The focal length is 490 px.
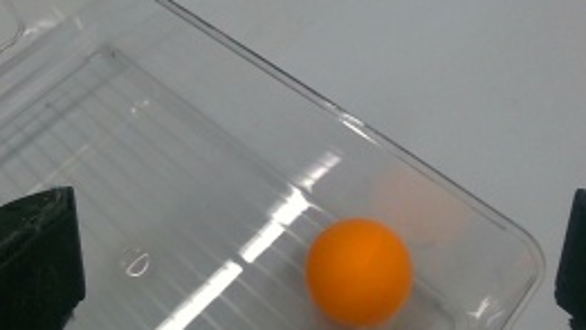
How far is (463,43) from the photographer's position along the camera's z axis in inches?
10.98

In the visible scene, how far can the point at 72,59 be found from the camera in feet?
0.975

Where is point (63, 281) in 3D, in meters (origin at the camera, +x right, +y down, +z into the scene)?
(-0.038, 0.019, 0.078)

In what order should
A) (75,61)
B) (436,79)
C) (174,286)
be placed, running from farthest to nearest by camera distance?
(75,61) > (436,79) > (174,286)

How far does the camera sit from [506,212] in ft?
0.737

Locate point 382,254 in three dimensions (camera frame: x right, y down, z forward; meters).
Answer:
(0.032, 0.032, 0.174)

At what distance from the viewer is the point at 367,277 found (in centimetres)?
17.2

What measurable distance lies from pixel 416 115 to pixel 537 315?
10.9cm

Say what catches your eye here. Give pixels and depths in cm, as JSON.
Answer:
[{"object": "orange ball", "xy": [360, 270], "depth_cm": 17.2}]

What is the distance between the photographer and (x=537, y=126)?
24.7cm

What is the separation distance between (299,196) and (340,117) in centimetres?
5.1

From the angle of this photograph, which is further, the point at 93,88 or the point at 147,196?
the point at 93,88

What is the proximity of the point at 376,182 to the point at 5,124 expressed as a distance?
0.694 feet

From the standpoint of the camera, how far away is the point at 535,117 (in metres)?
0.250

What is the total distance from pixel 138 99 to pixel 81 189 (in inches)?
2.39

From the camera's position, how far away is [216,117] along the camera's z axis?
26.6 cm

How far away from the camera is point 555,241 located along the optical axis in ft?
0.708

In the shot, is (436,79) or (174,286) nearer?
(174,286)
